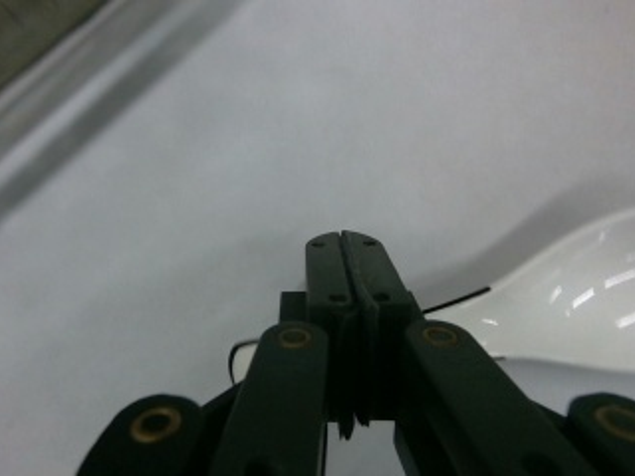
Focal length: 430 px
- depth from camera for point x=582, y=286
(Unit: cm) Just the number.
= 11.2
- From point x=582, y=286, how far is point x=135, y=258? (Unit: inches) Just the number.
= 4.6
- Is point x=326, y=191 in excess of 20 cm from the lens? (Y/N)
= N.
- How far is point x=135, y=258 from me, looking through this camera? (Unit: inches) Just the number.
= 4.6
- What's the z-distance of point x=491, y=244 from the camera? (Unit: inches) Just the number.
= 4.9
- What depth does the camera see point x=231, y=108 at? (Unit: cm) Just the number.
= 12.1
